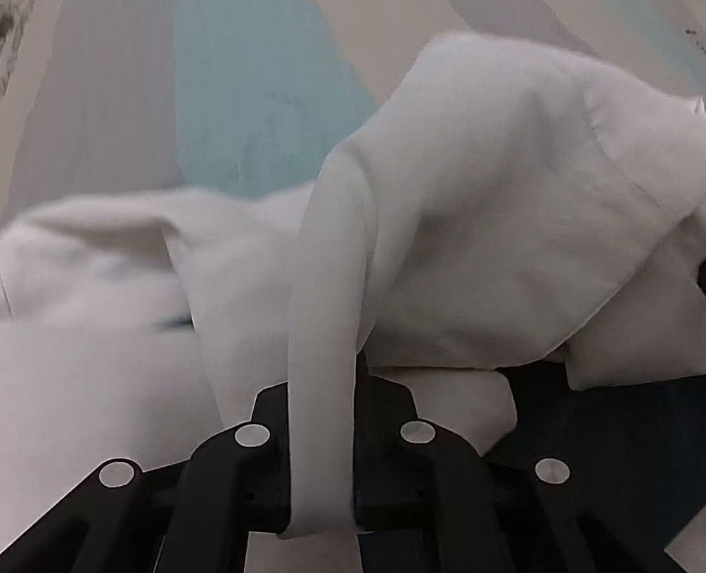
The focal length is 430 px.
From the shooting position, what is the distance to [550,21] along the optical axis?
1.108 feet

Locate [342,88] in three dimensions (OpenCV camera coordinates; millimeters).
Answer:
(-6, -127, 258)

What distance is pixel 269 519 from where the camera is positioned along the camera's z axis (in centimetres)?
7.2

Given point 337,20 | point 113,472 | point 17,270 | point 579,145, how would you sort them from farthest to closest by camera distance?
point 337,20 > point 17,270 > point 579,145 > point 113,472

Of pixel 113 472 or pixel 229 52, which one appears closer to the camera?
pixel 113 472

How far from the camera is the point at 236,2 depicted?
324mm

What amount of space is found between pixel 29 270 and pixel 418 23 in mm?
330

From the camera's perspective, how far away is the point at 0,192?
0.22 metres

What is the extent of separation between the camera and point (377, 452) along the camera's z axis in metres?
0.08

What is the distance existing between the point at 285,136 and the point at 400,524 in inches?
8.51

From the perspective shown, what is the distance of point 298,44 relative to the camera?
0.934 feet

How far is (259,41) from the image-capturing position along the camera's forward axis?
289mm

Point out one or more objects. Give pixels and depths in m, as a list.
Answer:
- bed sheet (234, 21): 0.307 m

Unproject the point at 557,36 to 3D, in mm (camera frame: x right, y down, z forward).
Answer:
(196, -227, 324)

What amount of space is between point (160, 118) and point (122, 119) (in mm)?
33

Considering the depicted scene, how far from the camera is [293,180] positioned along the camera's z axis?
0.22 m

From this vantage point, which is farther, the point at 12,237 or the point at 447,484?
the point at 12,237

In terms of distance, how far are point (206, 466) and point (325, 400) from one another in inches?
1.13
